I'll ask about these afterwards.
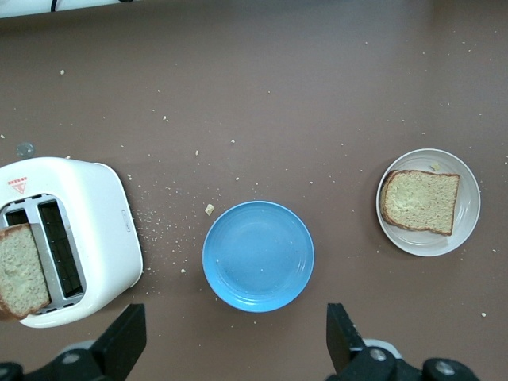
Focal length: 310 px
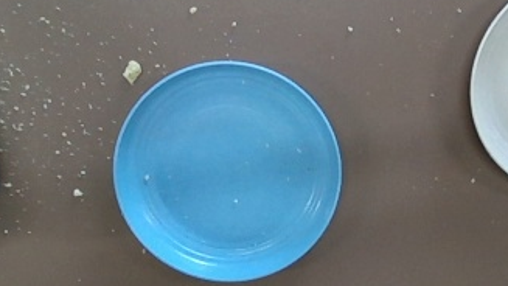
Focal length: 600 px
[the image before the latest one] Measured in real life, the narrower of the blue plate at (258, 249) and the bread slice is the bread slice.
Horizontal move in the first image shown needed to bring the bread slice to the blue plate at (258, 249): left.
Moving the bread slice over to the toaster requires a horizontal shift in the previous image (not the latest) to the left.
